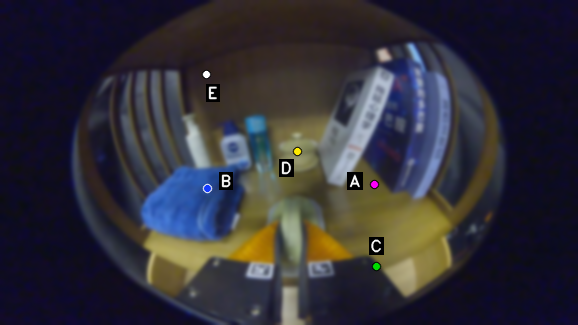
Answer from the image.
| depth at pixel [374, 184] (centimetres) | 25.6 |
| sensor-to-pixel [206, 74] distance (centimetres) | 25.8 |
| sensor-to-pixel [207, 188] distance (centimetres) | 19.2 |
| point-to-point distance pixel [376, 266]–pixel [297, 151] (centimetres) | 25.5 |
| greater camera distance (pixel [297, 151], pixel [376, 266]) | pixel [297, 151] |
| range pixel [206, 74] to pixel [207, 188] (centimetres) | 34.1 |
